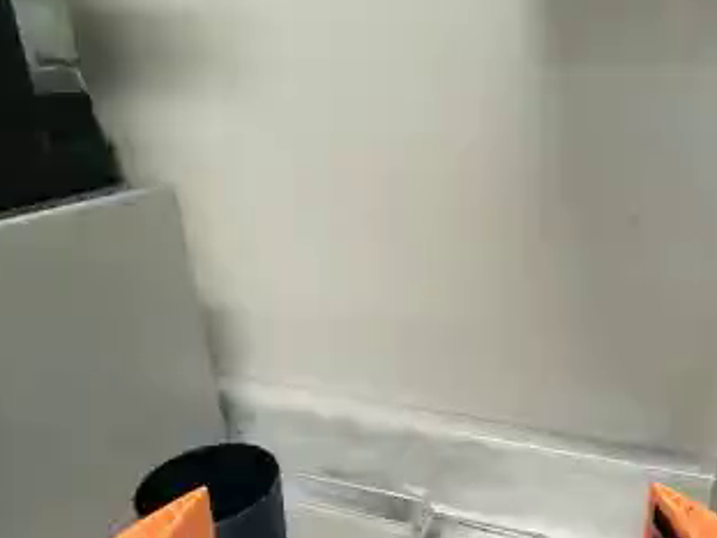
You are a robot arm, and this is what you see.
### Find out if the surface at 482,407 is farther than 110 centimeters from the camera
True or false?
false

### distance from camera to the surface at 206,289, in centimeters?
61.3 centimeters

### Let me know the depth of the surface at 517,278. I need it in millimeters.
467 millimeters

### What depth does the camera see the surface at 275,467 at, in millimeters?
354 millimeters

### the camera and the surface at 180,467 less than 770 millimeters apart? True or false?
true

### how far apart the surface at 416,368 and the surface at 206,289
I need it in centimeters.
24.2 centimeters

